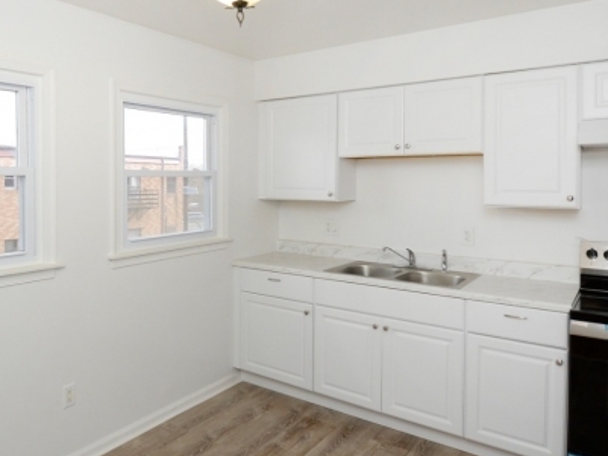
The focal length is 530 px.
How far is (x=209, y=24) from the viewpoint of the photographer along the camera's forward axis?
2997 mm

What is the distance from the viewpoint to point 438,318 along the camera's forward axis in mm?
3106

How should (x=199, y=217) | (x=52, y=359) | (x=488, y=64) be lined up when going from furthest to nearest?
(x=199, y=217)
(x=488, y=64)
(x=52, y=359)

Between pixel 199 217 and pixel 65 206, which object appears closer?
pixel 65 206

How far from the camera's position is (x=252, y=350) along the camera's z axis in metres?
3.82

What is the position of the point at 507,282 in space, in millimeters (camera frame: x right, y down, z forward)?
(1157, 309, 3283)

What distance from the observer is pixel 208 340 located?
3.65 metres

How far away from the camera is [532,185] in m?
3.08

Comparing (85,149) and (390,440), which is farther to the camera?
(390,440)

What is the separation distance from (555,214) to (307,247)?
1740mm

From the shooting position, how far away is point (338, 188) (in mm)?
3756

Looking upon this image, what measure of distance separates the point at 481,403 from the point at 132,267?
2066 millimetres

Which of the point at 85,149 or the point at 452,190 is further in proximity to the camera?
the point at 452,190

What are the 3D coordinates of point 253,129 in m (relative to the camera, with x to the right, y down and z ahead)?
(-0.41, -0.77, 4.02)

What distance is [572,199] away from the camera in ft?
9.81

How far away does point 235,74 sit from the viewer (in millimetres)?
3762

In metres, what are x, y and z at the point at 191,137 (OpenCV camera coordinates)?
(-0.79, -0.63, 3.54)

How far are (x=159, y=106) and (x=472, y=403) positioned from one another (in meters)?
2.48

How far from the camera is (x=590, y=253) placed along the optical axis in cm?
309

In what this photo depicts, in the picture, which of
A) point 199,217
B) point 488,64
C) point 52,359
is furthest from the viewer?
point 199,217

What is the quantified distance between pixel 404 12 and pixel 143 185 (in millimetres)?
1812

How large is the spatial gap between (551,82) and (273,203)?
84.5 inches

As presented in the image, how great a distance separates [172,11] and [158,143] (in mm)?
854
